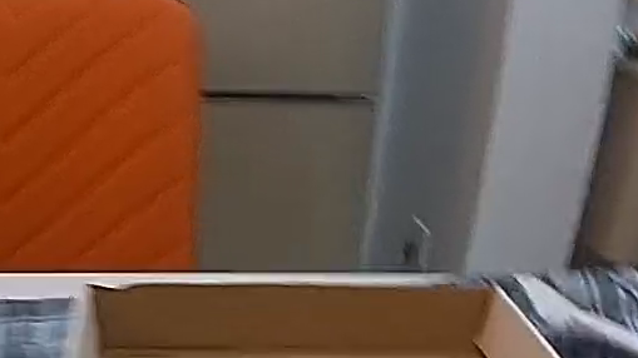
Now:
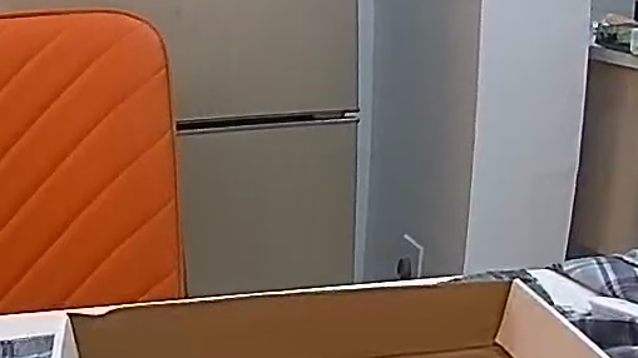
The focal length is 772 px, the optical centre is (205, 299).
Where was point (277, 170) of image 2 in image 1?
[296, 146]
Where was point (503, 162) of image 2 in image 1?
[517, 158]
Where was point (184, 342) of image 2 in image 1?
[192, 318]
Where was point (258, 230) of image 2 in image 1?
[272, 202]
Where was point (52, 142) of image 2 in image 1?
[83, 108]
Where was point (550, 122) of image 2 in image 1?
[567, 125]
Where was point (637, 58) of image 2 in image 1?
out of view
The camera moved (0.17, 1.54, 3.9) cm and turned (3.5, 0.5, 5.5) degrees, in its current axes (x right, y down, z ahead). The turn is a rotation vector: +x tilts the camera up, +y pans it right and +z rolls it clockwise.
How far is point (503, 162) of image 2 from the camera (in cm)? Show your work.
In image 1: (517, 158)
Lens distortion: too large to triangulate
Depth by eye ≈ 128.4 cm
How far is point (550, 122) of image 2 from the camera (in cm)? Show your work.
In image 1: (567, 125)
Lens distortion: too large to triangulate
Depth by eye ≈ 126.7 cm
